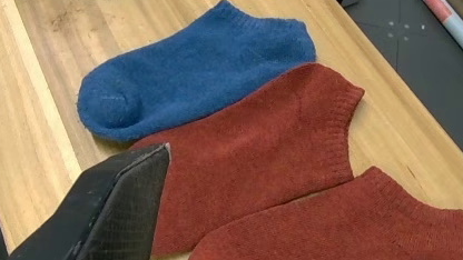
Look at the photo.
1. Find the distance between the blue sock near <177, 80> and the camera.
327 millimetres, roughly.
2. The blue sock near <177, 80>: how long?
I'd put the blue sock near <177, 80> at 183 millimetres.
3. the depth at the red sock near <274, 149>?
About 304 millimetres from the camera.
